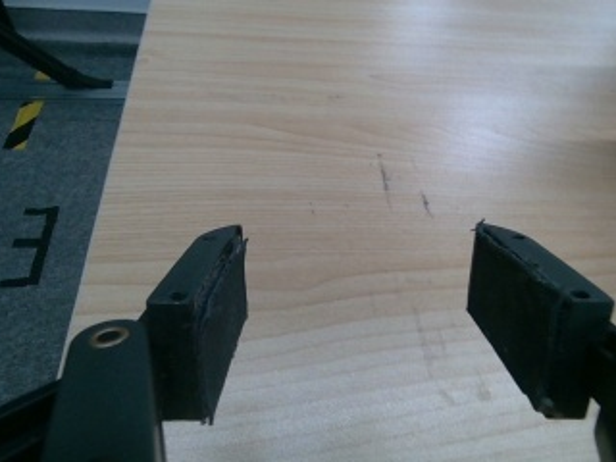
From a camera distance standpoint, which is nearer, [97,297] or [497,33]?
[97,297]

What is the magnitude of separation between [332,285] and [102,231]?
0.104m

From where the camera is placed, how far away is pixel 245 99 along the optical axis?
24.9cm

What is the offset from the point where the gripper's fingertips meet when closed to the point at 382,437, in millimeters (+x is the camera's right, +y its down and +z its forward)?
(15, 66, 34)

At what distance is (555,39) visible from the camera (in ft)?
1.089

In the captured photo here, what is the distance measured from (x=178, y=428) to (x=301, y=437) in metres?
0.042

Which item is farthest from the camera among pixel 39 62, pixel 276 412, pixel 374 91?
pixel 39 62

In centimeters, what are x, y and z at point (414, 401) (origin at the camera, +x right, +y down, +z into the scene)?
(4.0, 6.4, 15.5)

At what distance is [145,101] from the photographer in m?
0.238

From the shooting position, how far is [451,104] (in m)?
0.266

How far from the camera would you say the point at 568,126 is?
0.266 meters

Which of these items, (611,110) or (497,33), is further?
(497,33)

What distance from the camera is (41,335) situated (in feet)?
2.272

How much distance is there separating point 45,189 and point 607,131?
0.938m

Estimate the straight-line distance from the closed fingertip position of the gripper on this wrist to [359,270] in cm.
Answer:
7.5

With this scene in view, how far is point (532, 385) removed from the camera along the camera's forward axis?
0.260ft

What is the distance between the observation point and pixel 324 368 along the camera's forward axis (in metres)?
0.160

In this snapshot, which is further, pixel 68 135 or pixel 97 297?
pixel 68 135

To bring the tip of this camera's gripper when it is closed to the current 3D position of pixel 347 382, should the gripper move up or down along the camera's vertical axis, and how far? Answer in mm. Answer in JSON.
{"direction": "down", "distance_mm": 50}

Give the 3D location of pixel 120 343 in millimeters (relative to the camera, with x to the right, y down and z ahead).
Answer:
(-29, 18, 66)

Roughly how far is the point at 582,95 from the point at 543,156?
84 millimetres

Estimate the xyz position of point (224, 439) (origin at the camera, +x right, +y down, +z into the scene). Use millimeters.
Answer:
(-28, 71, 142)

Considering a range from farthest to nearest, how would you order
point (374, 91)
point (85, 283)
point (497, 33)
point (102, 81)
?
point (102, 81) > point (497, 33) > point (374, 91) > point (85, 283)

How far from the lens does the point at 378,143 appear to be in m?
0.238

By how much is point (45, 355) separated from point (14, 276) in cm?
17.1

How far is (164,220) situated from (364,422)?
0.121 meters

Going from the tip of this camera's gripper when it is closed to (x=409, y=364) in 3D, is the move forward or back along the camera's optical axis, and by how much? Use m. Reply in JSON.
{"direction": "forward", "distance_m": 0.050}
